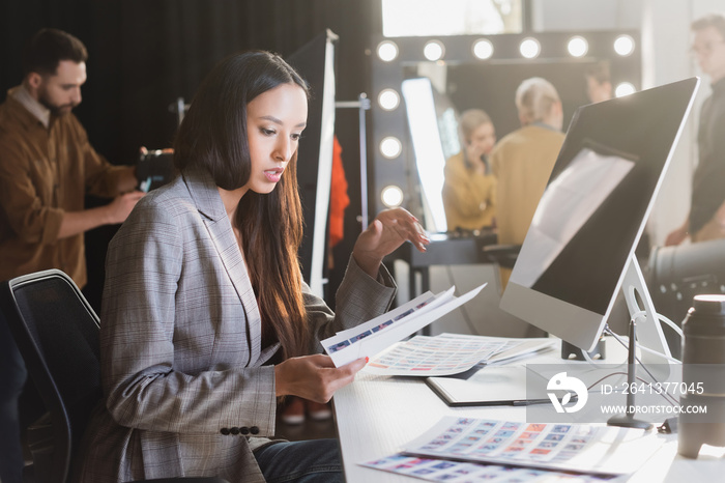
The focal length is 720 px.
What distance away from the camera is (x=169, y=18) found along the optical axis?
3561mm

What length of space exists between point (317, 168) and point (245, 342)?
142cm

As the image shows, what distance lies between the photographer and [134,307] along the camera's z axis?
95 cm

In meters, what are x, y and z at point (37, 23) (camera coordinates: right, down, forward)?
(-1.56, -1.05, 3.46)

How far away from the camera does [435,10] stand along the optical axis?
377cm

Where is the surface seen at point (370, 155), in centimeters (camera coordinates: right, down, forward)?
(4, -39, 328)

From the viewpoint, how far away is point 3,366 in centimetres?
241

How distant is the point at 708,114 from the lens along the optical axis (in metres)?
2.80

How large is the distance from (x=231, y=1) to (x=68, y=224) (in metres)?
1.49

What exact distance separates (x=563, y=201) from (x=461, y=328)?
2.61m

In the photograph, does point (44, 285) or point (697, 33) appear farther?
point (697, 33)

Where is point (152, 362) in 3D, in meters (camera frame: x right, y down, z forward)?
(-0.27, 0.16, 0.95)

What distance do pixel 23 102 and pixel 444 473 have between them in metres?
2.62

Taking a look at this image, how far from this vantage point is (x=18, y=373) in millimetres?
2451

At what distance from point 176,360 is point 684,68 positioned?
312 cm

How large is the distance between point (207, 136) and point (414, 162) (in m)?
2.18

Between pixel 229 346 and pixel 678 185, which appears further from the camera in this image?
pixel 678 185

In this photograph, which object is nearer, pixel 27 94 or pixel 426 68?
pixel 27 94

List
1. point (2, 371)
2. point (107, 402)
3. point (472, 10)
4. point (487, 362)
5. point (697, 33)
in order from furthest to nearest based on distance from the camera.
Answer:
point (472, 10) → point (697, 33) → point (2, 371) → point (487, 362) → point (107, 402)

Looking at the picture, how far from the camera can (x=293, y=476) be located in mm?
1100

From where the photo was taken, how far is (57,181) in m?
2.94

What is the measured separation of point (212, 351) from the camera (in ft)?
3.46

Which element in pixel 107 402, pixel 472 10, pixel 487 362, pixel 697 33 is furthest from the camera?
pixel 472 10
